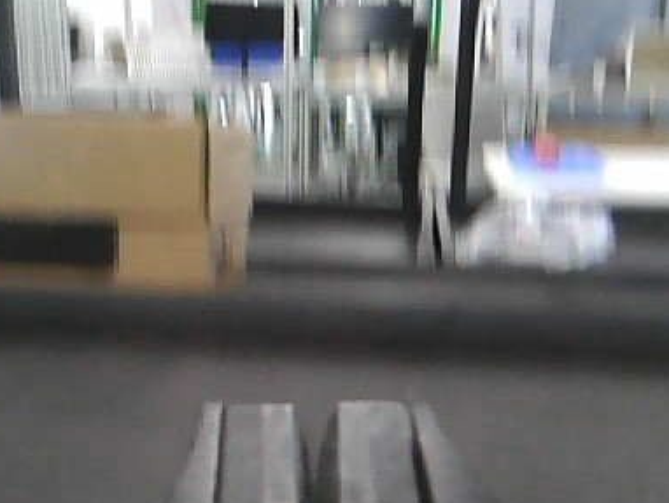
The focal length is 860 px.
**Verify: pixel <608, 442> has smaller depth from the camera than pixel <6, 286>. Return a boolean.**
true

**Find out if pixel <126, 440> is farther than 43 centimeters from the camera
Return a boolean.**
true

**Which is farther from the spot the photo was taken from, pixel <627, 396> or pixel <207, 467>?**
pixel <627, 396>

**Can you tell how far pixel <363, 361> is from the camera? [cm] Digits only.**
99.9

